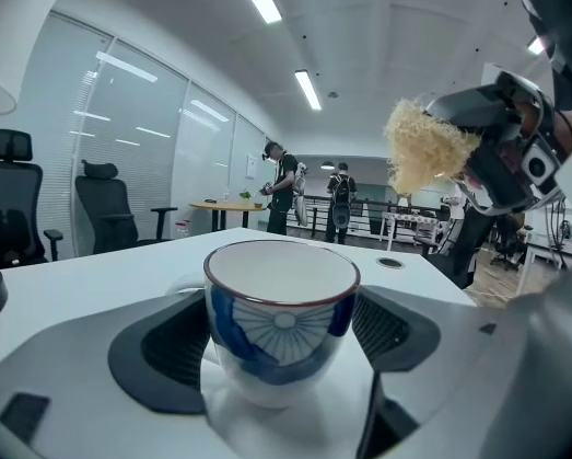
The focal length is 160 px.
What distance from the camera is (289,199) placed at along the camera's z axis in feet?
6.539

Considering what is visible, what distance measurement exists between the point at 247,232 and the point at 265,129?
3708 mm

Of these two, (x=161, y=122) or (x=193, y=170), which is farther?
(x=193, y=170)

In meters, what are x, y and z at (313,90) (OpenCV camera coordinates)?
(0.494, -2.399, 2.261)

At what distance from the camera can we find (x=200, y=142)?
1.943m

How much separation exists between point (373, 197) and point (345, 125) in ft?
8.595

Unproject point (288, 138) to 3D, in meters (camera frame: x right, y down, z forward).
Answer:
(0.072, -2.650, 4.373)

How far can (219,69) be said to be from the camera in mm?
1776

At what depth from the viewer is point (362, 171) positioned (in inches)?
202.95

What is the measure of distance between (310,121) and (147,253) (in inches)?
197.59

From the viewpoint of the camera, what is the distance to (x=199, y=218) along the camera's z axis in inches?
86.97

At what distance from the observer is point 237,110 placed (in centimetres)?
242.9

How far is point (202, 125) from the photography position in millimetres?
1892

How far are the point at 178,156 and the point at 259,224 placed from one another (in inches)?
106.10

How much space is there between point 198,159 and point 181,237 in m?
1.082

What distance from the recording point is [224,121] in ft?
7.360

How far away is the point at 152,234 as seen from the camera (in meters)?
1.585

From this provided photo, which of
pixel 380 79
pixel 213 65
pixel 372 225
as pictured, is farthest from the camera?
pixel 372 225

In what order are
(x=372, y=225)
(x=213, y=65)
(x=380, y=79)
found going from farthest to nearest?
1. (x=372, y=225)
2. (x=380, y=79)
3. (x=213, y=65)

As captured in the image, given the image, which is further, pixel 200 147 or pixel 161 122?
pixel 200 147

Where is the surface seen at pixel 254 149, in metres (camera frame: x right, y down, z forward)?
(-0.671, -1.675, 3.178)

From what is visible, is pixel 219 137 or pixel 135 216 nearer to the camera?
pixel 135 216

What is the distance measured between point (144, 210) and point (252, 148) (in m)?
2.384
